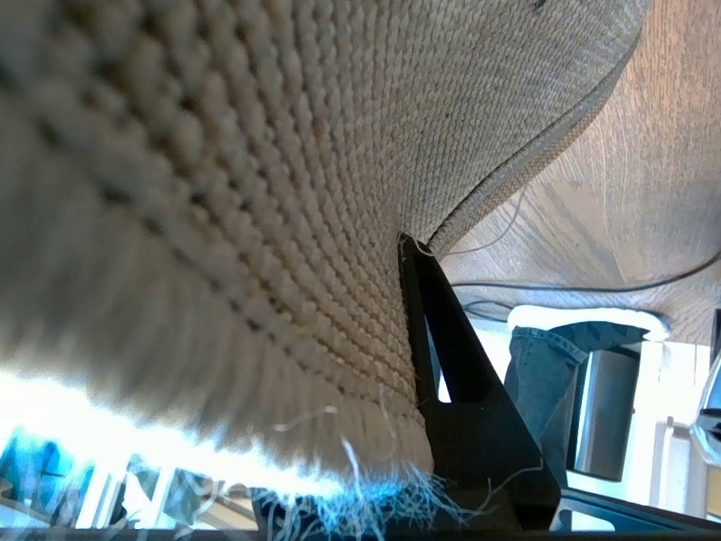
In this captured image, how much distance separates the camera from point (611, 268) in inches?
29.67

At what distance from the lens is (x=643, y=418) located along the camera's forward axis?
43.22 inches

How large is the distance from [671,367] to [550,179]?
0.806 meters

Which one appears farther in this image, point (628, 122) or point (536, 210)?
point (536, 210)

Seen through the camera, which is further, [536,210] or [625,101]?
[536,210]

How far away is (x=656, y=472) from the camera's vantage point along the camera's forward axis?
107.5 cm

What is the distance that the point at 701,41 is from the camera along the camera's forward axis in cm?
33.2

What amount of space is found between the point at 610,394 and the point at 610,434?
0.090 metres

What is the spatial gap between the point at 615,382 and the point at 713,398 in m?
0.586

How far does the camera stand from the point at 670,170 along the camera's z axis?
0.477 m

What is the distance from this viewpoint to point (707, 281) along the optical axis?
0.713m

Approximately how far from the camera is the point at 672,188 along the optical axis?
507mm

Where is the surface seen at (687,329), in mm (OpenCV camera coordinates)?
(618, 112, 951)

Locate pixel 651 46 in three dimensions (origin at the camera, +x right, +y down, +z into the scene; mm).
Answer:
(198, -153, 343)

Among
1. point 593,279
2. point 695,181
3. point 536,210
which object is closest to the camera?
point 695,181

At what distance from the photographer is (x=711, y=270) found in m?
0.676

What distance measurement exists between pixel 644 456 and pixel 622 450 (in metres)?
0.042

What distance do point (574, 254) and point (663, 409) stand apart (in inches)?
23.72

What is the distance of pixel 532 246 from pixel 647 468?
2.244 ft

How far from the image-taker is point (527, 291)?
95.5 centimetres

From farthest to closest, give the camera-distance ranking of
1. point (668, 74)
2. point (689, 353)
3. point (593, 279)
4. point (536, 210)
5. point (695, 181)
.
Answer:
point (689, 353) → point (593, 279) → point (536, 210) → point (695, 181) → point (668, 74)

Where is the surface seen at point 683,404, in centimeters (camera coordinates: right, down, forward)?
(70.6, 29.5, 109.4)

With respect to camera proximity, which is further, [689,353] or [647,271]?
[689,353]
